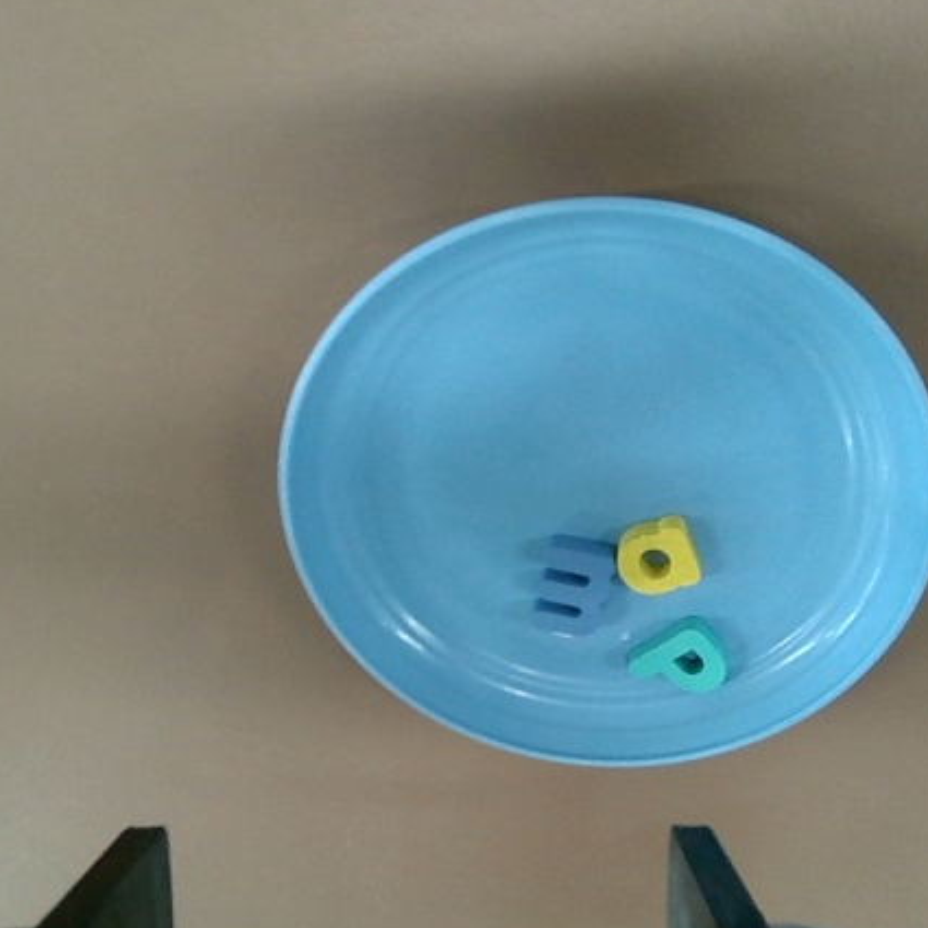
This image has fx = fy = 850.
Question: Tell me if the blue plate near column 588, row 367 is further right than the fingers.
1: No 2: Yes
Answer: 2

Question: How far past the fingertips, in the pointing direction, is the blue plate near column 588, row 367?
1: 96 millimetres 2: 141 millimetres
Answer: 1

Question: In the tool frame, what's the up-or-down component of the offset to the blue plate near column 588, row 367 from the tool axis?
1: down by 101 millimetres 2: up by 101 millimetres
Answer: 2

